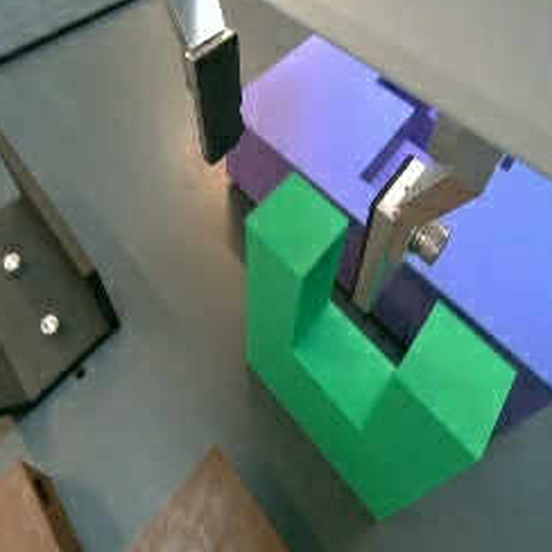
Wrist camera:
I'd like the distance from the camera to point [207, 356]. I'd say 22.1 cm.
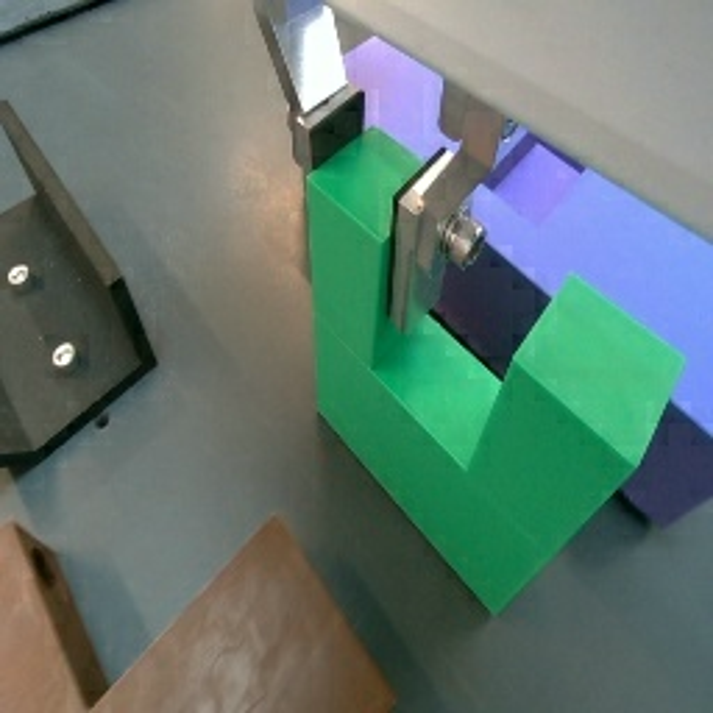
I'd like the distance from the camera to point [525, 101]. I'd say 6.9 cm.
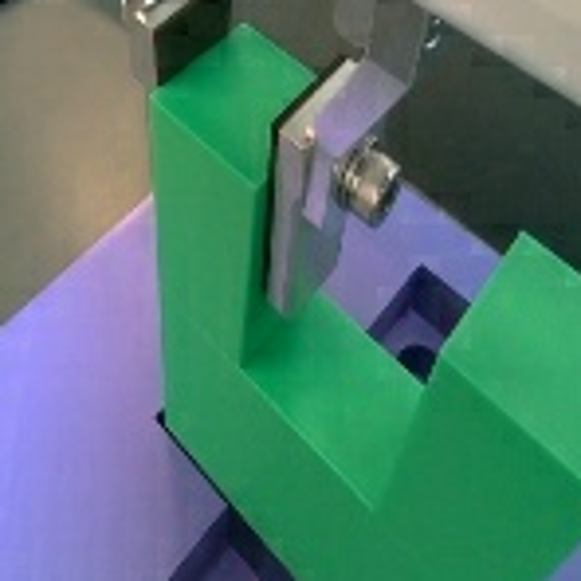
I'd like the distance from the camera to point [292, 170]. I'd say 11.7 cm.
